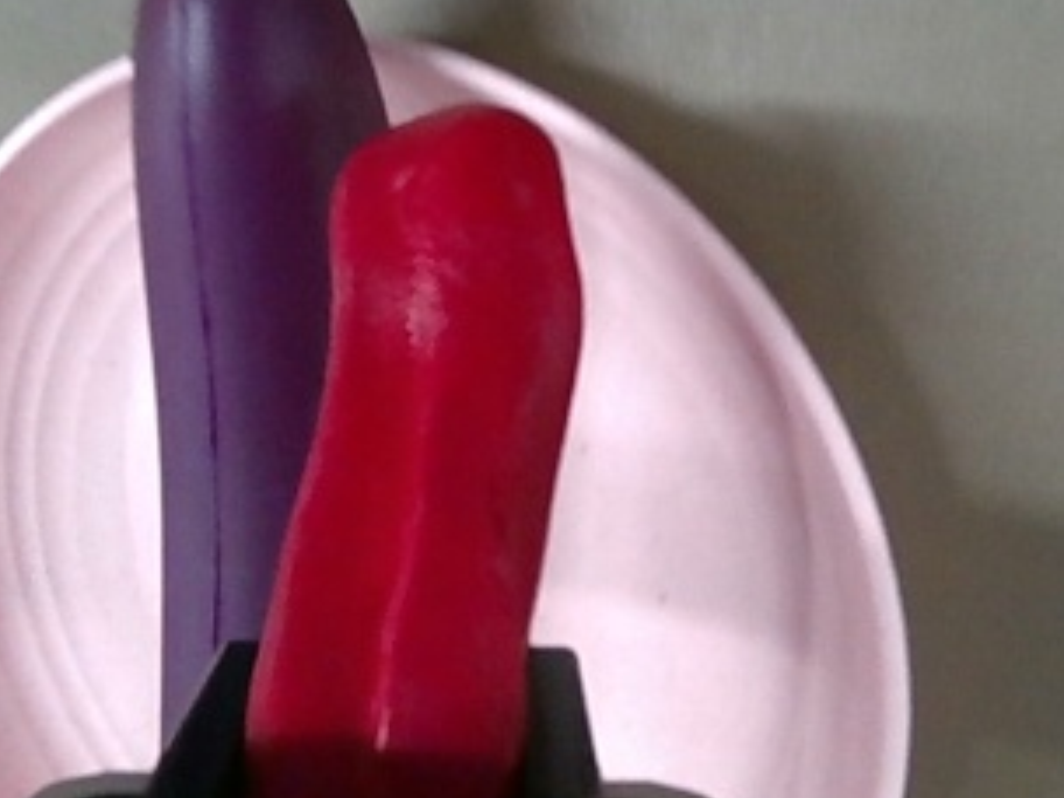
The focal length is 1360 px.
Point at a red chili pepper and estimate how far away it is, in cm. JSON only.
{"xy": [386, 694], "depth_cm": 12.7}
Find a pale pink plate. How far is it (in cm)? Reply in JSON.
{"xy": [722, 582], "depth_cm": 21.9}
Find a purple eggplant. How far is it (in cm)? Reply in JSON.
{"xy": [253, 75], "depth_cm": 18.1}
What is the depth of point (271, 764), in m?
0.13
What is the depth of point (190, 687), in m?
0.20
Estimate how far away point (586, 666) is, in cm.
23.4
